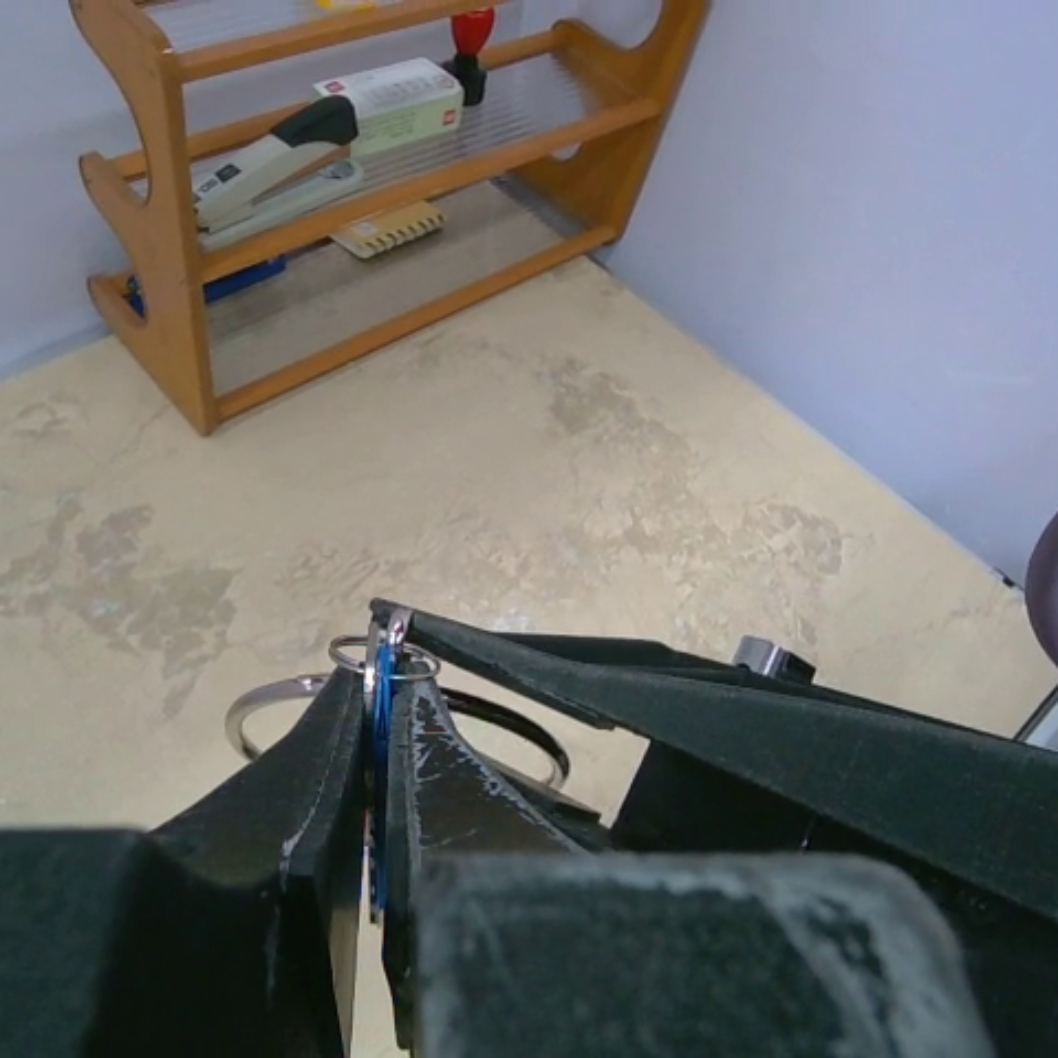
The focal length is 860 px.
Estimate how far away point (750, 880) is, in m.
0.032
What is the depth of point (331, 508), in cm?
65.7
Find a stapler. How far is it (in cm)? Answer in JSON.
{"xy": [252, 192], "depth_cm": 58.1}
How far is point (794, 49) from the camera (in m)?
0.669
